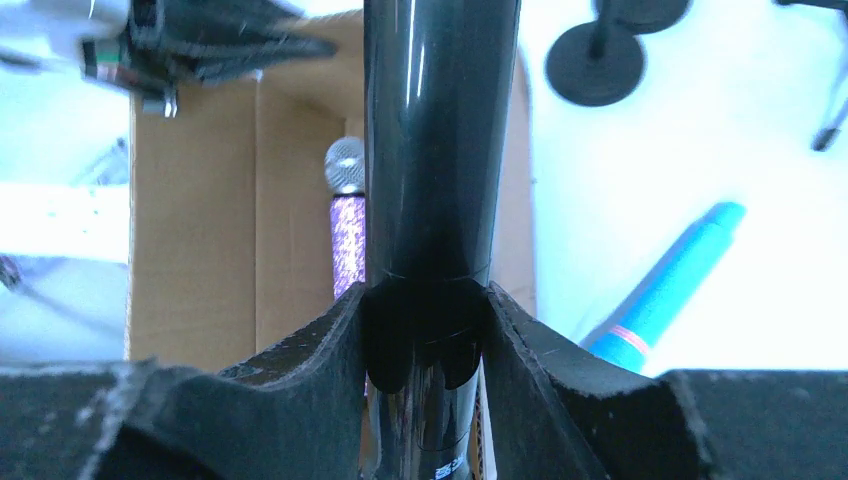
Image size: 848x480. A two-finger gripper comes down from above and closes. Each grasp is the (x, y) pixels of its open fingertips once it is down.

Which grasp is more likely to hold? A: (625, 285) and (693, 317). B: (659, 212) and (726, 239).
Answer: A

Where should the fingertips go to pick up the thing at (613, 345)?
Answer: [[647, 264], [699, 302]]

